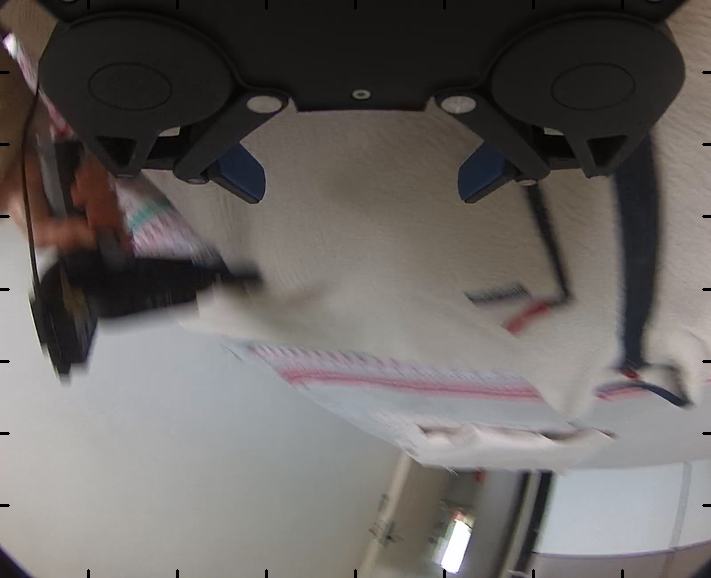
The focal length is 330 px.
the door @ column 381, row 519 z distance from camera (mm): 1590
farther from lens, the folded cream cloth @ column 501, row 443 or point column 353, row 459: point column 353, row 459
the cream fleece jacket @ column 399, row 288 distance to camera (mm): 274
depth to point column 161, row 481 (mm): 868
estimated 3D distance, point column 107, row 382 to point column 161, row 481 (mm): 409
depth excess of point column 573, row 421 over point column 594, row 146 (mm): 370
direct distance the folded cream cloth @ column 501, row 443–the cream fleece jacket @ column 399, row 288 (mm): 519
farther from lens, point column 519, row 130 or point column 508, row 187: point column 508, row 187
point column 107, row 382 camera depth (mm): 826
